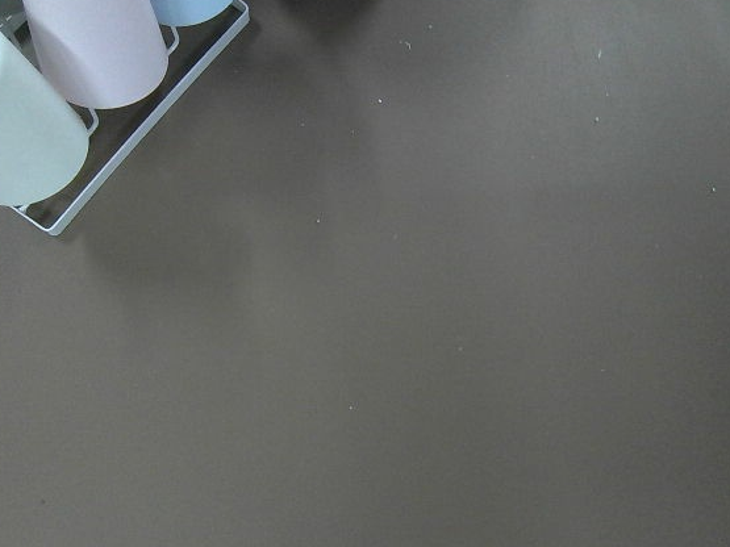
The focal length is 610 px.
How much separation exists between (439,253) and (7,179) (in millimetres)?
291

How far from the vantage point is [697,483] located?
463 mm

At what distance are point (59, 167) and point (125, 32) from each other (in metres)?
0.09

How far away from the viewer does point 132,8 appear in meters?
0.33

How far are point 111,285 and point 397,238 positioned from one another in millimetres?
212

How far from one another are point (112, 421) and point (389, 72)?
1.103 ft

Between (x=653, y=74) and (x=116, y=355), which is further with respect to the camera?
(x=653, y=74)

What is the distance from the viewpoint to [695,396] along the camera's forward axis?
0.48 m

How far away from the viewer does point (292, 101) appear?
48.0cm

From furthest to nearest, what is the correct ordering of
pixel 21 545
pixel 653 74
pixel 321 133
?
pixel 653 74 > pixel 321 133 > pixel 21 545

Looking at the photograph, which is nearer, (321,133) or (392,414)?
(392,414)

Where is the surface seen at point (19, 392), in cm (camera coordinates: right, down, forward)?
(-23.7, 8.1, 41.5)

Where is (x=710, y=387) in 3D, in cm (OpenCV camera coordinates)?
(27.0, 8.9, 47.9)

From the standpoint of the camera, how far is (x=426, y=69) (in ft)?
1.64

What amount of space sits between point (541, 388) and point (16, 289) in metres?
0.39

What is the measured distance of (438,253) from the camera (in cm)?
47.2

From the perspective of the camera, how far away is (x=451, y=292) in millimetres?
467

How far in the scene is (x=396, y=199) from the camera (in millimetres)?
476

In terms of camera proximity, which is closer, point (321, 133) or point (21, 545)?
point (21, 545)

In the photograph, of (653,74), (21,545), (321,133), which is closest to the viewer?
(21,545)

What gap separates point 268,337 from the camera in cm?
44.3

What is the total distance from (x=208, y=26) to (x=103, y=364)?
268 millimetres

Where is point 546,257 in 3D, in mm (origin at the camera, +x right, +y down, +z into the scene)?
(143, -13, 482)
